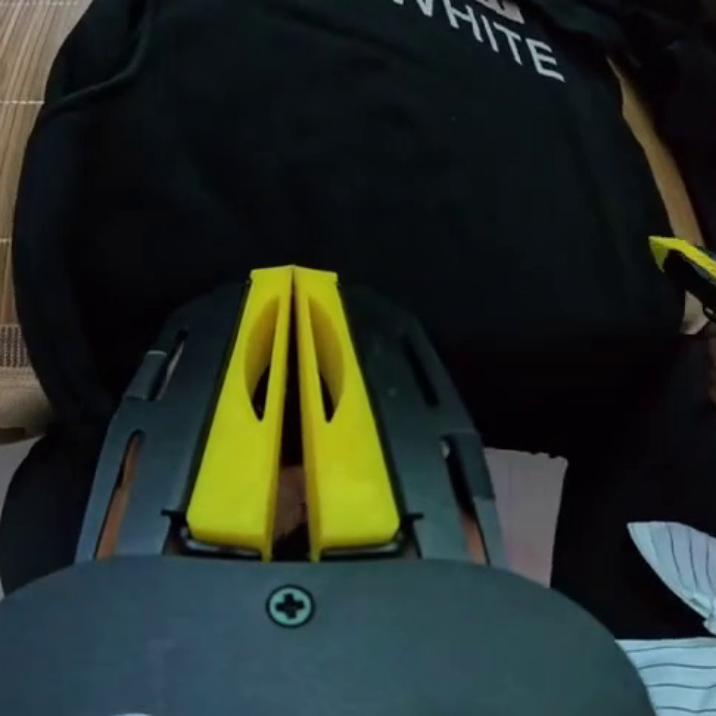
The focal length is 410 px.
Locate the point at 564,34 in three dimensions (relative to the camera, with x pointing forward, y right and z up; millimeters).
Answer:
(424, 309, 423)

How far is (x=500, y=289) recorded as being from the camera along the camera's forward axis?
0.299m

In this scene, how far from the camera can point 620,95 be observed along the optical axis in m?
0.470

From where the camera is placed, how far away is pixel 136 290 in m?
0.179

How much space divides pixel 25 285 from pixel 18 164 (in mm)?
72

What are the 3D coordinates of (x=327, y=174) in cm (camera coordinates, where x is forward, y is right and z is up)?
(22.9, -1.6, 10.8)

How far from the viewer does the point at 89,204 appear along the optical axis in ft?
0.544

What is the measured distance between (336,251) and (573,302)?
0.236 metres

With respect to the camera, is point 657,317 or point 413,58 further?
point 657,317

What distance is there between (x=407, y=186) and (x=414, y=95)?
8.3 cm

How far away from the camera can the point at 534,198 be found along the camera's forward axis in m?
0.330

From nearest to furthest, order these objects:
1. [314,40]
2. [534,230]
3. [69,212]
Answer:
[69,212] → [314,40] → [534,230]

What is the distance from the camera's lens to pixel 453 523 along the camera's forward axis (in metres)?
0.071

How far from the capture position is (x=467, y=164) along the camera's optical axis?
0.954 ft

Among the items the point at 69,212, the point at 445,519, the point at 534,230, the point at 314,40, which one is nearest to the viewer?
the point at 445,519

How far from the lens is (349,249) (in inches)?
9.34

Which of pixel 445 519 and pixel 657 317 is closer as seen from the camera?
pixel 445 519

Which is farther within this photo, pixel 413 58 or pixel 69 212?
pixel 413 58

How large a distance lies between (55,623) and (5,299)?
0.590 feet

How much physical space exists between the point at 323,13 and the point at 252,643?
1.131 feet

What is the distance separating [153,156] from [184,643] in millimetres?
212

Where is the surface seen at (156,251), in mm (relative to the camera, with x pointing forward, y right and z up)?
(182, -98, 51)

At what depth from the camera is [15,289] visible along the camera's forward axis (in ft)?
0.486
